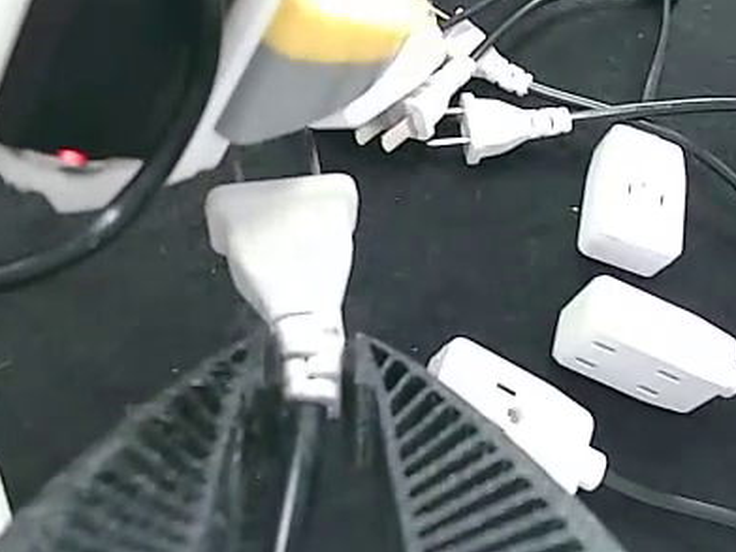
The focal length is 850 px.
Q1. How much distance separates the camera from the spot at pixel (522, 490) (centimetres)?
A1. 9.5 centimeters

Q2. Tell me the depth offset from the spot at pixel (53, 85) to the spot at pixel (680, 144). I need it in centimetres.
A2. 20.2 centimeters

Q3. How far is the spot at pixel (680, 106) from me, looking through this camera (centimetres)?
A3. 30.3 centimeters

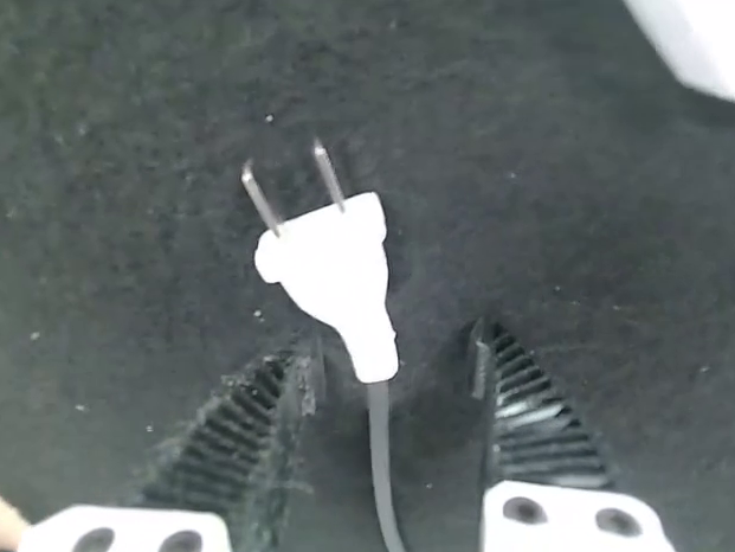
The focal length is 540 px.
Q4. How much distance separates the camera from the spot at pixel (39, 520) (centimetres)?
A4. 13.8 centimeters

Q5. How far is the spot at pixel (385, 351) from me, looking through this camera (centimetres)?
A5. 11.4 centimeters

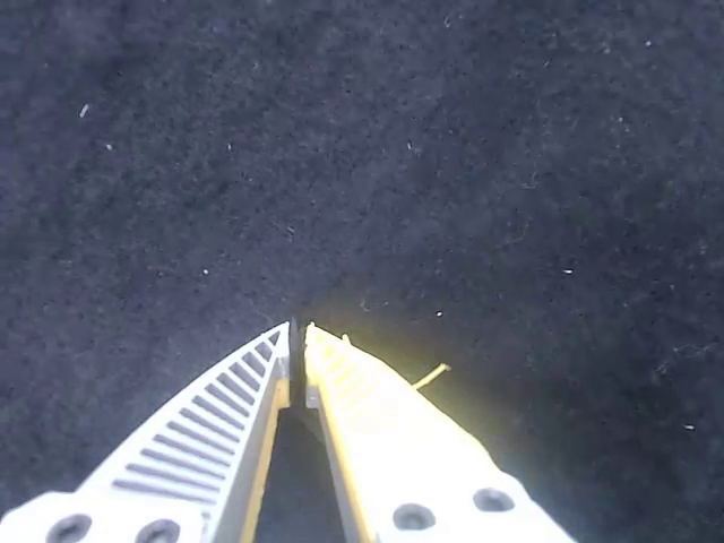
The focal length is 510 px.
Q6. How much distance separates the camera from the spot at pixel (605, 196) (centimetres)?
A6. 12.2 centimeters

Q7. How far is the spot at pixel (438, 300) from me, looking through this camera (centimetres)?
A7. 12.1 centimeters

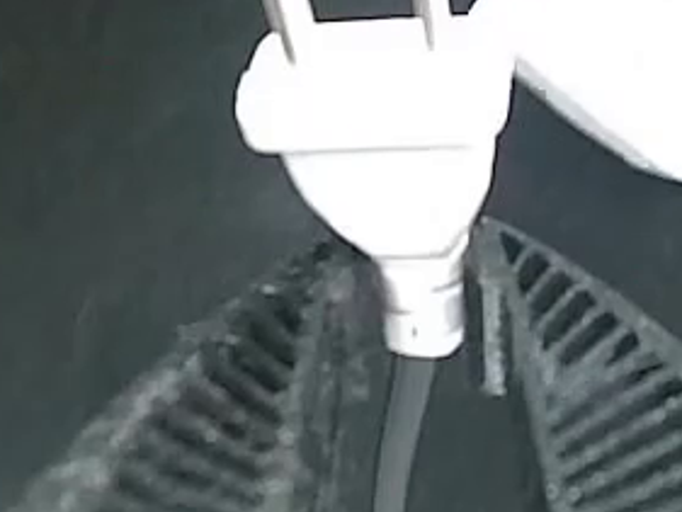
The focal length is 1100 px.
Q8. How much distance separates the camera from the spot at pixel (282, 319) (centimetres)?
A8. 11.2 centimeters

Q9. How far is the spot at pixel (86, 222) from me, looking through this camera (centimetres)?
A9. 18.8 centimeters

